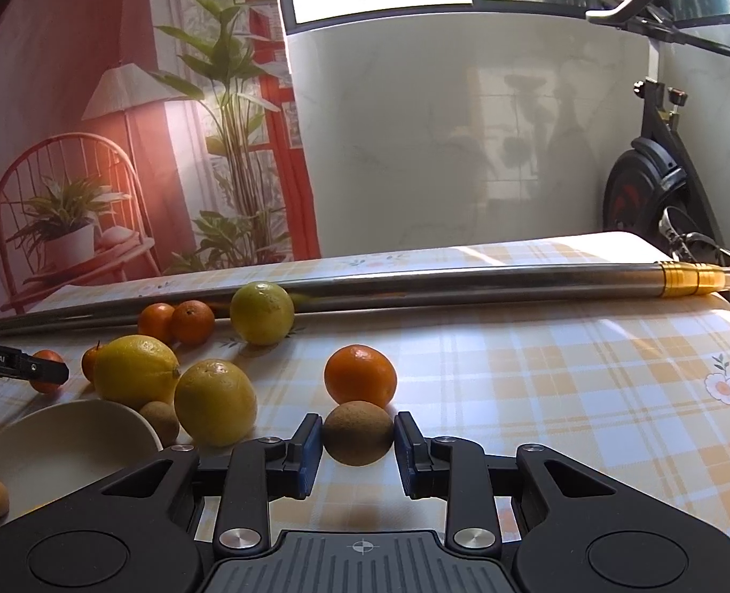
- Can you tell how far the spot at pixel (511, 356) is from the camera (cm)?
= 23.8
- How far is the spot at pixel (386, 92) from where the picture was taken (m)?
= 1.221
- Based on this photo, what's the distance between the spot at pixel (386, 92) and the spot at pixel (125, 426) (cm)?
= 130.1
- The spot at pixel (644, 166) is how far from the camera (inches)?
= 33.8
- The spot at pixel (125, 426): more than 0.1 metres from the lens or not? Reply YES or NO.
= YES
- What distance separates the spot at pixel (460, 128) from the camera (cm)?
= 125.0
